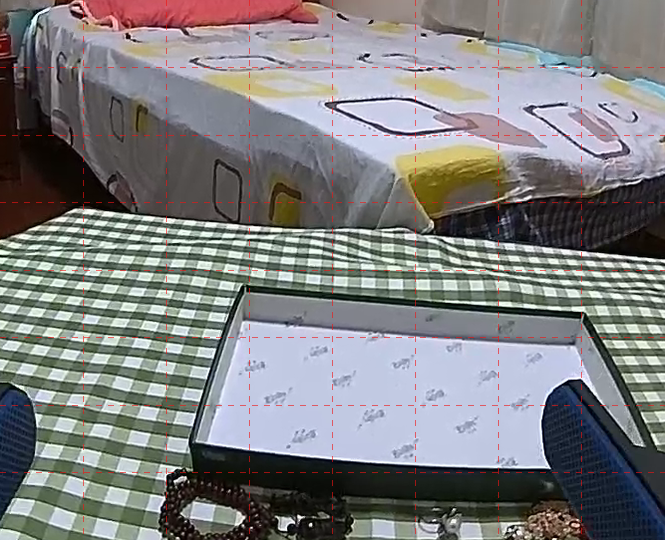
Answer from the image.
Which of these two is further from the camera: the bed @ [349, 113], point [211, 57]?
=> point [211, 57]
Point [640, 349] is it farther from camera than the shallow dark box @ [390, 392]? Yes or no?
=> Yes.
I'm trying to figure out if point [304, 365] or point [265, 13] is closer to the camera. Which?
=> point [304, 365]
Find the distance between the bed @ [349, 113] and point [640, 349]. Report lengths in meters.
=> 0.6
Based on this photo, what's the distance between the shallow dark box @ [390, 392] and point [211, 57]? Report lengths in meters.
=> 1.2
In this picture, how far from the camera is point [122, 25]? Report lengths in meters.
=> 1.9
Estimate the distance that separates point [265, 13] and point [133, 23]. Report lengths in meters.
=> 0.6
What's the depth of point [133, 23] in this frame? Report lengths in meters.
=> 2.0
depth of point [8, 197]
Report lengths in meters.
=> 1.9
